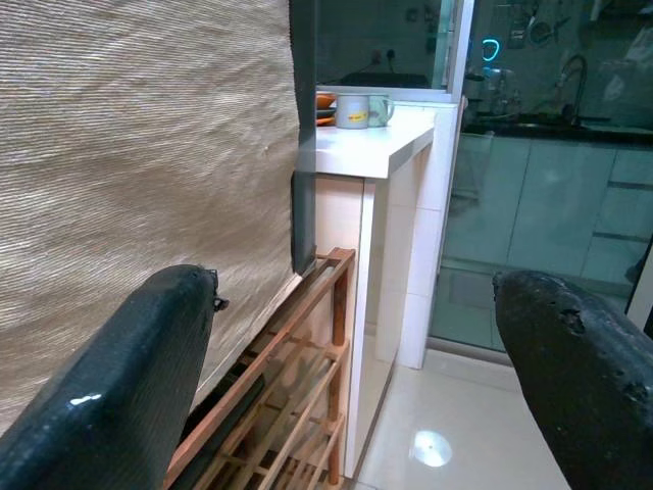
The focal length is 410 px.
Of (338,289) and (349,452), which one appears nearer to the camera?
(338,289)

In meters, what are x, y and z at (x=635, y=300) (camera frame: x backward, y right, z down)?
(-1.088, 0.820, 0.162)

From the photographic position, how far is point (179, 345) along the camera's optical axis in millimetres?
75

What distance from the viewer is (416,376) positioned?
47.22 inches

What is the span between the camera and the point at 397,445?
99.3cm

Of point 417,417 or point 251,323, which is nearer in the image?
point 251,323

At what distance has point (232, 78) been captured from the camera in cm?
31.2

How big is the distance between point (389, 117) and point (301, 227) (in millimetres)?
572

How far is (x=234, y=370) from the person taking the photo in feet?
1.270

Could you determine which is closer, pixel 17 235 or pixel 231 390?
pixel 17 235

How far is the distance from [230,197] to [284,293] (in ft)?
0.548

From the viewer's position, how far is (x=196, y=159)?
282 millimetres

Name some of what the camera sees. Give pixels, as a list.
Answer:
- white worktop (378, 148)

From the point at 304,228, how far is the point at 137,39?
326 mm

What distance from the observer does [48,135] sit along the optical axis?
0.619ft

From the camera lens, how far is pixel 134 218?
240 mm

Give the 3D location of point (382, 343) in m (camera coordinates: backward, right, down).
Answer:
(-0.940, 0.128, 0.236)

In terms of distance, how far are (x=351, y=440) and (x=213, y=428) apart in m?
0.607
